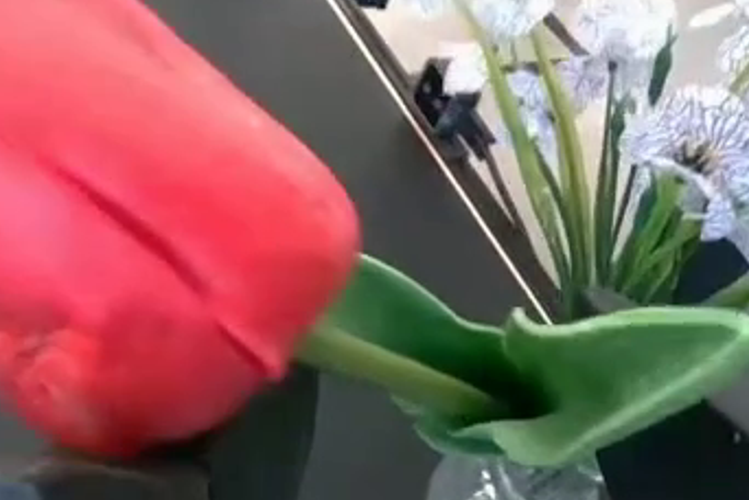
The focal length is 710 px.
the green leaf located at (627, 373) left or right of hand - right
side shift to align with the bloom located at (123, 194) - left: 0.032 m
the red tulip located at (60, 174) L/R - left
